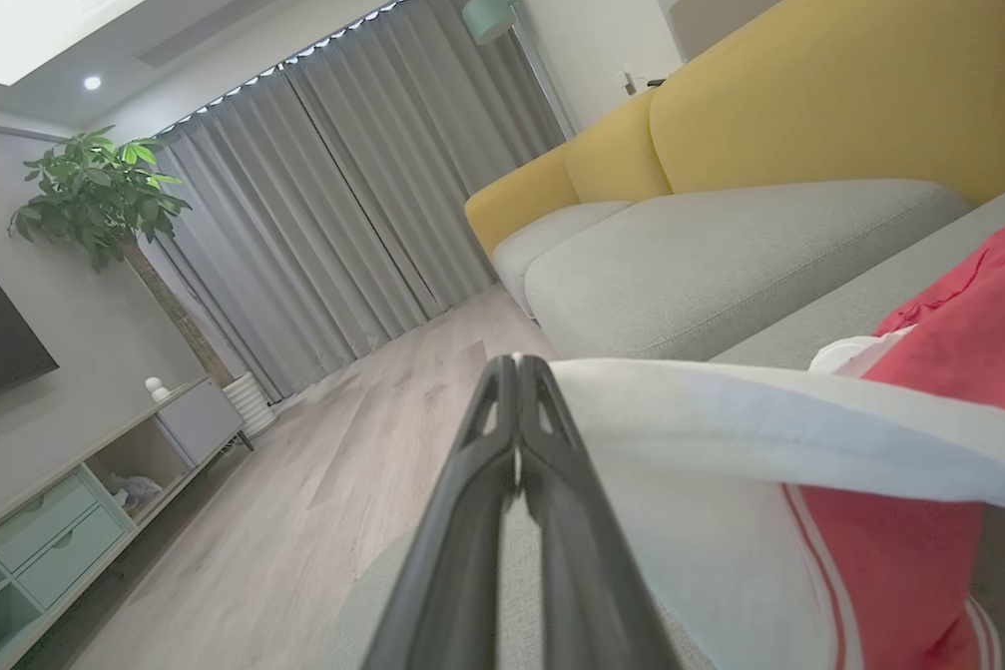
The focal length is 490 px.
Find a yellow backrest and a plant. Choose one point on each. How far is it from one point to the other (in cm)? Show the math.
Yellow backrest: pixel (947, 64), depth ≈ 64.2 cm
Plant: pixel (100, 204), depth ≈ 256.2 cm
Gap in the image plane ≈ 287.0 cm
Depth gap = 256.2 − 64.2 = 192.0 cm
Distance = √(gap in the image plane² + depth gap²) = √(287.0² + 192.0²) = 345.3 cm
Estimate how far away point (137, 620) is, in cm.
148.4
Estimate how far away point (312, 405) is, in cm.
303.0
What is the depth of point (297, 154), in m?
3.413
